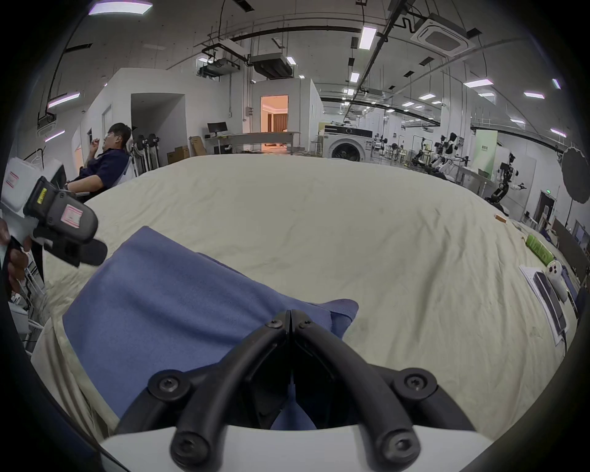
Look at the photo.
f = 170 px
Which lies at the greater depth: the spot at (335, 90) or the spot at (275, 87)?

The spot at (335, 90)

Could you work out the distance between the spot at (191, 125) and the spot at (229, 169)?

5.53 m

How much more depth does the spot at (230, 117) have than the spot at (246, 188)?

4.87 m

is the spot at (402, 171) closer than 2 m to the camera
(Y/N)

Y

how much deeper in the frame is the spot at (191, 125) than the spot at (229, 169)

3.45 m

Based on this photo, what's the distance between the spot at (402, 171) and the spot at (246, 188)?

0.79 m

